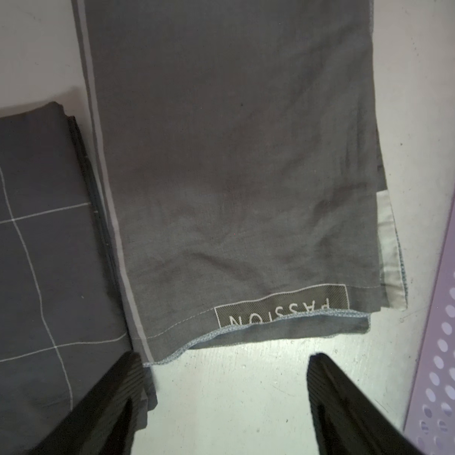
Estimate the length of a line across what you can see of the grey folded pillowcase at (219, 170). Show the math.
Actual span ≈ 19.9 cm
Opposite edges: (104, 184), (380, 151)
Span in the image = √((380 − 104)² + (184 − 151)²) = 278 px
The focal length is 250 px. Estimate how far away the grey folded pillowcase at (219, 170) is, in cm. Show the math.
Depth = focal length × actual span ÷ span in the image = 250 × 19.9 ÷ 278 = 17.9 cm
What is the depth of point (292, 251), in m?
0.200
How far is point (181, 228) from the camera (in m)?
0.193
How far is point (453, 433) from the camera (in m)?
0.206
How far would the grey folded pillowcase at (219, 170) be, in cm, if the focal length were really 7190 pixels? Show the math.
Depth = focal length × actual span ÷ span in the image = 7190 × 19.9 ÷ 278 = 514.7 cm
